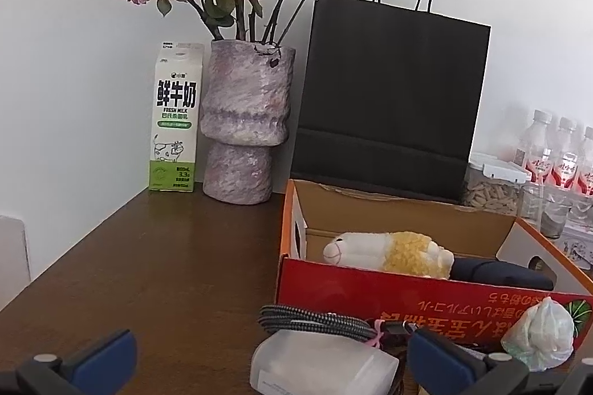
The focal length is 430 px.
In the comparison between the cloudy white plastic box located at (x=323, y=382) and the white milk carton located at (x=175, y=125), the closer to the camera is the cloudy white plastic box.
To fit around the white milk carton located at (x=175, y=125), the fingers should spread 7 cm.
The camera is separated from the tall black paper bag located at (x=394, y=97) by 55 cm.
